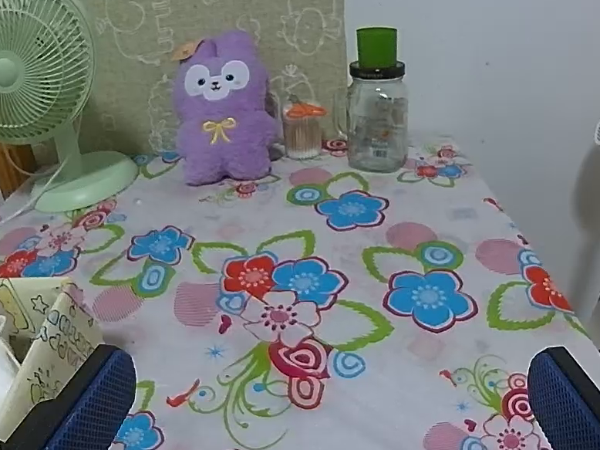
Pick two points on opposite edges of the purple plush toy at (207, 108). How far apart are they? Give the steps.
Real size: about 12.6 cm
Edge pixels: (175, 111), (265, 103)
Size in the image = sqrt((265 - 175)^2 + (111 - 103)^2) = 90 px
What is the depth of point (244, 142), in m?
0.617
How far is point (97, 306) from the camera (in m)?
0.409
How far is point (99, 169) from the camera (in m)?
0.645
